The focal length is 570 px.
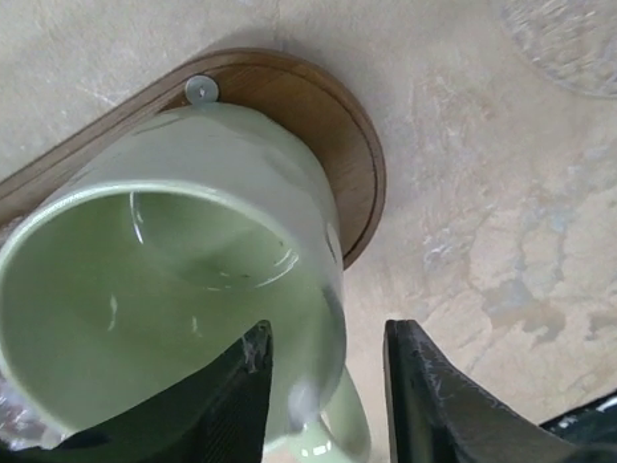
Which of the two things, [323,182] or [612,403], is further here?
[612,403]

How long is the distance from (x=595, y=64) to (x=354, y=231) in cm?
12.0

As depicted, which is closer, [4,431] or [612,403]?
[4,431]

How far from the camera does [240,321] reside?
217 mm

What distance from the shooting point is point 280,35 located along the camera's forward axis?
0.22 meters

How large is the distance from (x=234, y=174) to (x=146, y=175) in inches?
0.84

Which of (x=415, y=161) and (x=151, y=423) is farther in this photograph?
(x=415, y=161)

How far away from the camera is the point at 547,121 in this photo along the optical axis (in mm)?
232

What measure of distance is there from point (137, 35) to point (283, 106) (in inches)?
2.58

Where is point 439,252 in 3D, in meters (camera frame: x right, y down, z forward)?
(0.062, 0.010, 0.261)

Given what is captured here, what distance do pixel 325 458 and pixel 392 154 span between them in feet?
0.41

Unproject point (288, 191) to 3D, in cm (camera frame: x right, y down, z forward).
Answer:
(-0.5, -1.0, 15.2)

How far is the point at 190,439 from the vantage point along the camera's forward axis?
0.258 ft

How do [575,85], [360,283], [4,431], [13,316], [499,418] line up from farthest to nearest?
[360,283] → [575,85] → [4,431] → [13,316] → [499,418]

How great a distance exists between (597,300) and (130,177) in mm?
236

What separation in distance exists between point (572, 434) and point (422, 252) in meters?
0.15

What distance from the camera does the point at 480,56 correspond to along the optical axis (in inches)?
8.75

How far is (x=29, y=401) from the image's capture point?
15.4cm

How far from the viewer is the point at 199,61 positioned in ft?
0.67

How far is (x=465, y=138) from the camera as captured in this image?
0.24m

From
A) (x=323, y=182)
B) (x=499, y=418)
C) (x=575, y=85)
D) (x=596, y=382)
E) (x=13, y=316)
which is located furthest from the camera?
(x=596, y=382)

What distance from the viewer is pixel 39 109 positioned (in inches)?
9.43

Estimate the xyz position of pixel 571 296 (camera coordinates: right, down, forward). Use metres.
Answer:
(0.130, 0.032, 0.270)
